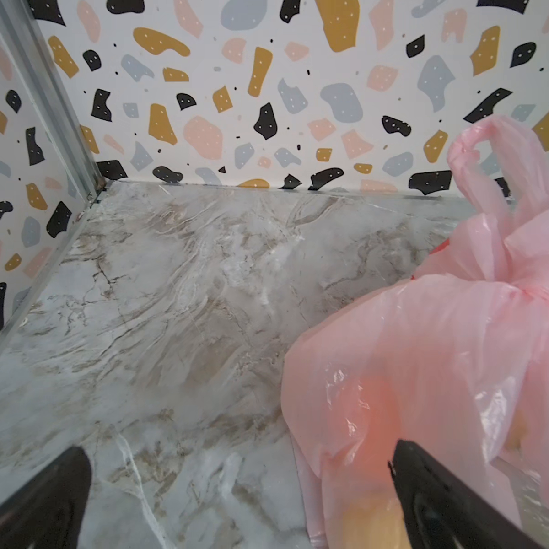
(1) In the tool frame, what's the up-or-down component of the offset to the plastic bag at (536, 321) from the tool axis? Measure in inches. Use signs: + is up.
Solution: 0.8
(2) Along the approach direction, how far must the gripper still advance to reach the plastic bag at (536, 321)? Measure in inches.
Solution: 1.7
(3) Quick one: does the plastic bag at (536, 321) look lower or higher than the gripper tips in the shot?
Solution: higher
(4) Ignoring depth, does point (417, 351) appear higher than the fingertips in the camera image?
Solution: yes
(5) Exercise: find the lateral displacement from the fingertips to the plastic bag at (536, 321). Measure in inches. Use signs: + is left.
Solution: -4.7
